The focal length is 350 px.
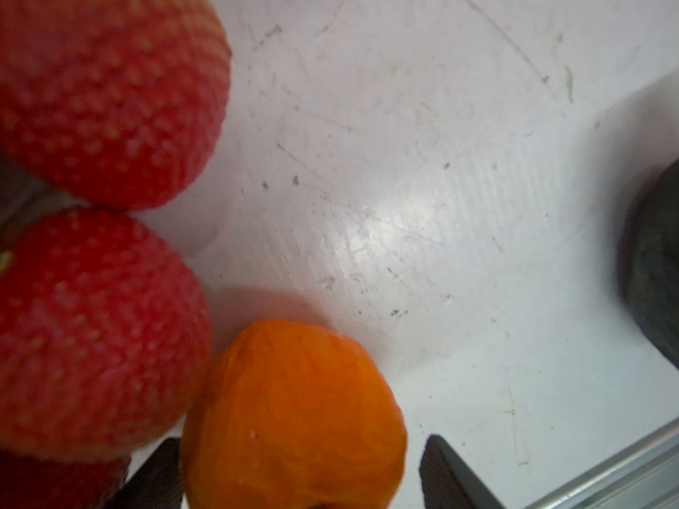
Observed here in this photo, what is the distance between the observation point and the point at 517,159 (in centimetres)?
10.6

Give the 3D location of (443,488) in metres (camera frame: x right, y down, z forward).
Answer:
(0.023, 0.050, 0.084)

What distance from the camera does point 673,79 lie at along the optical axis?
0.374ft

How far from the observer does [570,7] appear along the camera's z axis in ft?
0.319

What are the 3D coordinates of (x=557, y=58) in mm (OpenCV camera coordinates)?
(56, -47, 100)

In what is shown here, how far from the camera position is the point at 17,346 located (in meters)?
0.039

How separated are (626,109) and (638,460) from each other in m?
0.153

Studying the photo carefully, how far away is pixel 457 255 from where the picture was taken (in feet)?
0.364

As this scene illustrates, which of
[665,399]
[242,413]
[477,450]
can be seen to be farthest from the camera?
[665,399]

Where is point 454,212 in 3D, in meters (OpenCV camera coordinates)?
(0.032, -0.011, 0.106)

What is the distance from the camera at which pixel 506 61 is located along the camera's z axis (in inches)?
3.79

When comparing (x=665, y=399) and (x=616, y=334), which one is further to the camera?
(x=665, y=399)

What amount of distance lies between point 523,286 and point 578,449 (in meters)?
0.088

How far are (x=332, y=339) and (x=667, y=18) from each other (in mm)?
120

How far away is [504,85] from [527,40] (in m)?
0.011

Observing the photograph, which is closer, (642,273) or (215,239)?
(215,239)

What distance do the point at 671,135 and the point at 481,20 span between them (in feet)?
0.244

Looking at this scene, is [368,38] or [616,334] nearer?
[368,38]

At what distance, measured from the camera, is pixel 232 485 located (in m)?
0.068

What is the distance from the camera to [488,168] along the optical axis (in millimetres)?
105

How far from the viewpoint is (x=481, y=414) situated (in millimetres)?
137

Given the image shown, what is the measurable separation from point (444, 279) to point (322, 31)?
7.2 cm

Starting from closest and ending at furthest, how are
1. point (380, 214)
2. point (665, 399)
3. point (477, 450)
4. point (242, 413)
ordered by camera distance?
point (242, 413), point (380, 214), point (477, 450), point (665, 399)
